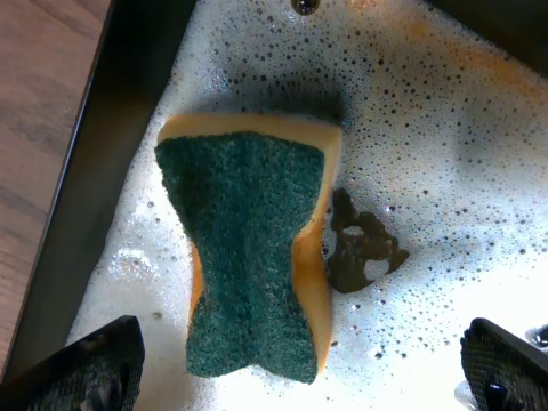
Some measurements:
If this photo were printed and then turned round through a half circle, which side would the brown blob be on, left or right? left
If the brown blob and the green-topped sponge were packed into a tray keeping their left-to-right order from the photo, which end would the brown blob go in, right or left? right
